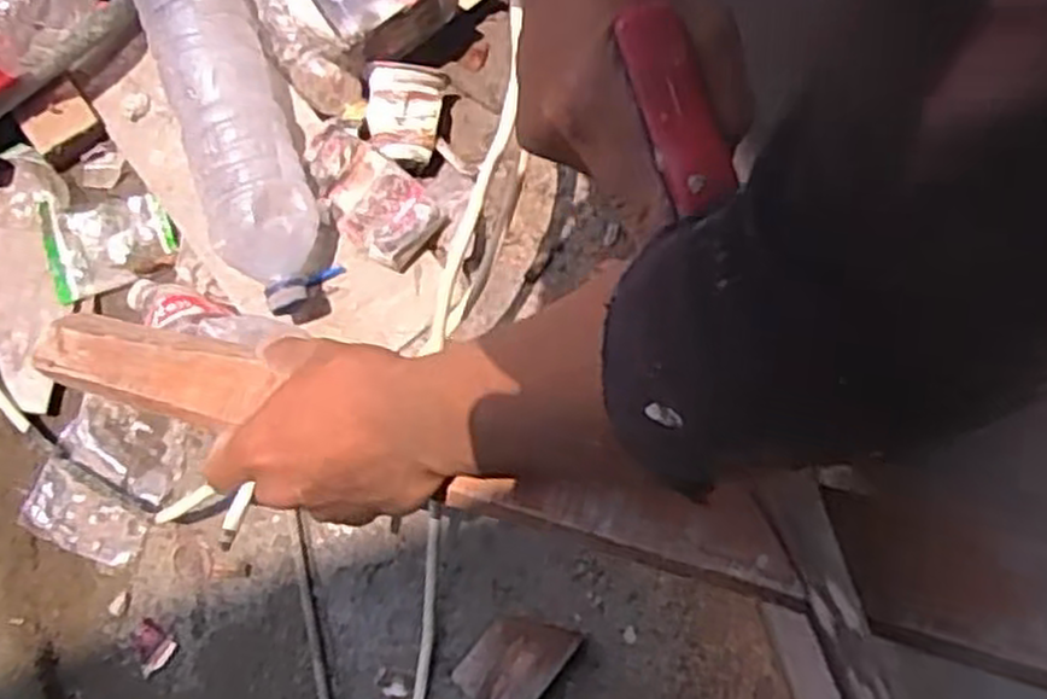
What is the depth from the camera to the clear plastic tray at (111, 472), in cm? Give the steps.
Opposite edges: (147, 413), (70, 554)
Real span parallel to the image plane ≈ 12.5 cm
Apparent span = √((147 - 70)² + (554 - 413)²) = 161 px
Focal length ≈ 960 px
Distance from the camera = focal length × real span / apparent span = 960 × 12.5 / 161 = 74.5 cm
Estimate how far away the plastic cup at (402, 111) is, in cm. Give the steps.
Opposite edges: (408, 64), (408, 171)
Real span parallel to the image plane ≈ 9.0 cm
Apparent span = 171 - 64 = 107 px
Distance from the camera = focal length × real span / apparent span = 960 × 9.0 / 107 = 80.7 cm
